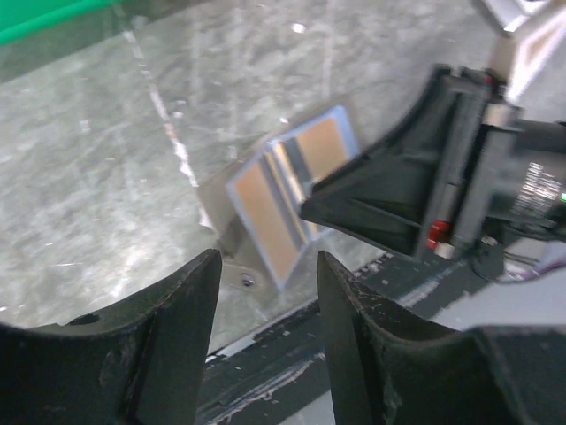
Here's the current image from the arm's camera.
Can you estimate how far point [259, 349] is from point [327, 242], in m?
Roughly 0.118 m
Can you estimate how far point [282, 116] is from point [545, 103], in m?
Roughly 0.328 m
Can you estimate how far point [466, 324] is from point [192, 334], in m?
Roughly 0.443 m
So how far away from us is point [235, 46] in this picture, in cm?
Roughly 24.4 cm
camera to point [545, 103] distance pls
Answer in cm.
Roughly 39.3 cm
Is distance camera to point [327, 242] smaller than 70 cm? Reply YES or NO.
YES
